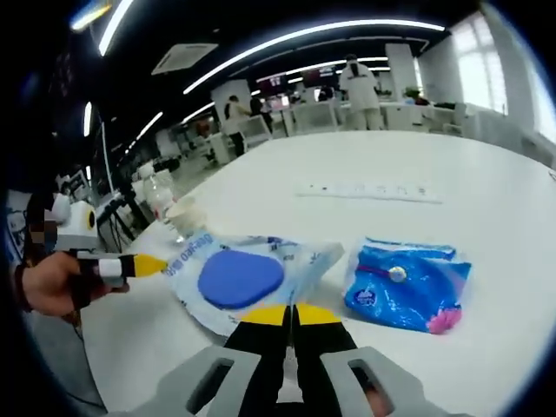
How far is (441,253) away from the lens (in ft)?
0.50

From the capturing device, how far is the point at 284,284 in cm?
15.5

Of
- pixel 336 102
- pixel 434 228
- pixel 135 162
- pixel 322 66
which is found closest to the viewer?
pixel 434 228

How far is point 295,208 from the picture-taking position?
0.34 metres

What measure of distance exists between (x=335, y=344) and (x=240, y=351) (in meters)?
0.04

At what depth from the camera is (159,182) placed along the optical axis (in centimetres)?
29.4

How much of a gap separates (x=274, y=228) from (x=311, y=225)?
0.06 m

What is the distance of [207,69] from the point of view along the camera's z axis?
320.1 centimetres

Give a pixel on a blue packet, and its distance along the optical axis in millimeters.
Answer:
(406, 286), 145 millimeters

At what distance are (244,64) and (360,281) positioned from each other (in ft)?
18.86

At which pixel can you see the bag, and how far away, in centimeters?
[248, 279], 16.9 centimeters

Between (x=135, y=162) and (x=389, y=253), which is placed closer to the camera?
(x=389, y=253)

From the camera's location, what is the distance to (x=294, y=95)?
297.6 centimetres

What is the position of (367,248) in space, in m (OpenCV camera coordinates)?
(0.082, 0.032, 0.172)

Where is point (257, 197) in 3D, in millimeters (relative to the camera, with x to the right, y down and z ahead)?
(-68, -45, 421)

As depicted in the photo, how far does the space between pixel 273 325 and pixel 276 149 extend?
2.575ft

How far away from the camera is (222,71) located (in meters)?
3.73

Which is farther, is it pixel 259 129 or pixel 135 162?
pixel 135 162

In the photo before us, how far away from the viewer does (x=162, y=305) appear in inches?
8.33
